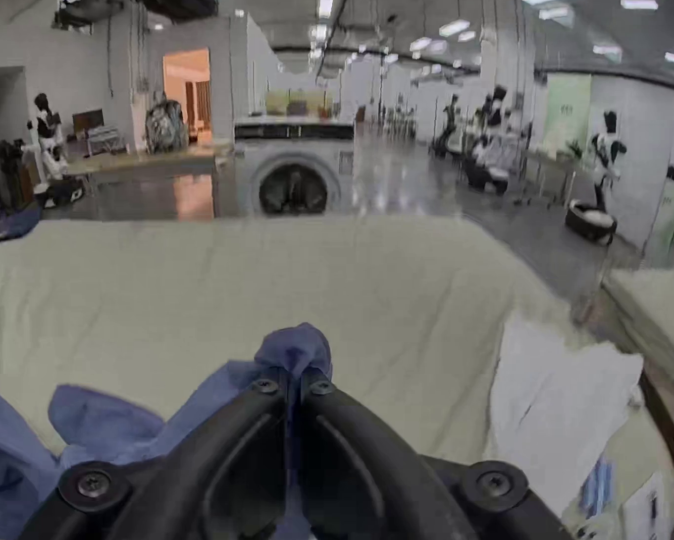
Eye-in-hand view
What is the depth value of the point at <531, 190>?
approx. 13.6 feet
Am I right that the point at <149, 236> is closer to the camera than the point at <319, 290>, or not? Yes or no?
no
distance from camera to the point at <159, 51>?
approx. 13.3 feet
Which of the two, the point at <530, 208> or the point at <202, 54>, is further from the camera?
the point at <202, 54>
At what distance from the camera does the point at <149, 149> appear?
approx. 3.7 feet
